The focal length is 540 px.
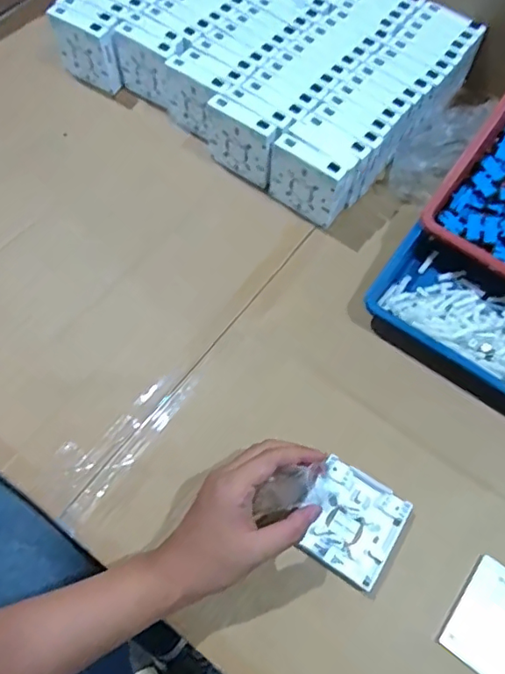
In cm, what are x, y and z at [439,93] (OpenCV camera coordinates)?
(23.3, -30.3, 67.4)

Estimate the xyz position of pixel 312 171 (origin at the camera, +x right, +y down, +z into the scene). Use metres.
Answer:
(0.067, -0.185, 0.605)

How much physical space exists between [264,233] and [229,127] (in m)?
0.131

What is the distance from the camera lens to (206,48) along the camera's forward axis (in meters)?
0.678

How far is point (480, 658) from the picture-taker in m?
0.452

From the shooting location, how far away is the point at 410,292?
0.596 metres

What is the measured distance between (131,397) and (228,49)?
1.472ft

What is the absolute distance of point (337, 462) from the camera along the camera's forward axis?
1.684ft

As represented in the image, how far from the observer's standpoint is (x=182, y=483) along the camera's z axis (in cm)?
51.7

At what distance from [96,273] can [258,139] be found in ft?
0.818

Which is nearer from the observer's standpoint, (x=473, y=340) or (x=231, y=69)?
(x=473, y=340)

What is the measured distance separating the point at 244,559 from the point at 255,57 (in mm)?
574

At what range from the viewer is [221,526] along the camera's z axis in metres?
0.424

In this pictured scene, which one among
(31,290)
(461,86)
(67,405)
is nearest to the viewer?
(67,405)

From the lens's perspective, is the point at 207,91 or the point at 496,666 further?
the point at 207,91

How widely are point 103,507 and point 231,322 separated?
0.746 ft

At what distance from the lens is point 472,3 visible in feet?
2.400

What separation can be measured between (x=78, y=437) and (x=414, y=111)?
1.730 feet

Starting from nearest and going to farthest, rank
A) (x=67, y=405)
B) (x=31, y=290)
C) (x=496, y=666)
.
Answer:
(x=496, y=666) → (x=67, y=405) → (x=31, y=290)

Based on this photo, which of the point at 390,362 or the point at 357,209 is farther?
the point at 357,209

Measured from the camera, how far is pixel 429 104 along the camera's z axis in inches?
26.13

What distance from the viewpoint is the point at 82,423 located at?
0.534m

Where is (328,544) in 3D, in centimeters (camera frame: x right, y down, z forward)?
(6.8, 18.5, 48.2)
